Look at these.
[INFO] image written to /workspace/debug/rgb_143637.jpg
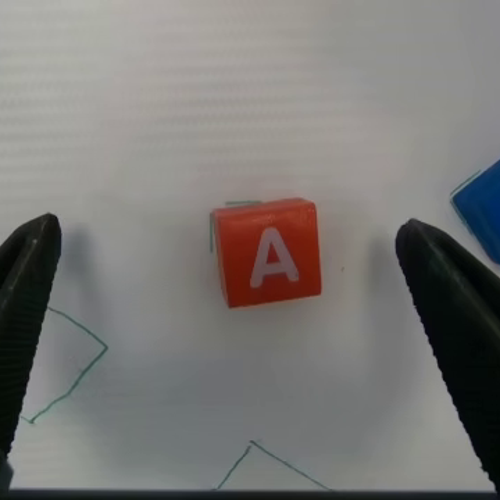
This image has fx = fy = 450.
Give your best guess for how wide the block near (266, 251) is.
3.1 centimeters

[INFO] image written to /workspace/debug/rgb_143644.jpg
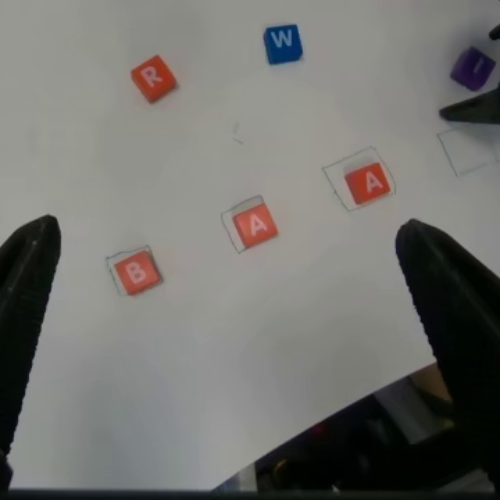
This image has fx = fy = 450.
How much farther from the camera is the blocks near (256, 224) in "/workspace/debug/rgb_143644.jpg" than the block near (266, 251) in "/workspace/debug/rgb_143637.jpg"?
26.3 centimeters

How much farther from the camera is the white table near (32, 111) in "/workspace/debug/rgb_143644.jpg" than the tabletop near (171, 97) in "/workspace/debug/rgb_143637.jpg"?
26.5 centimeters

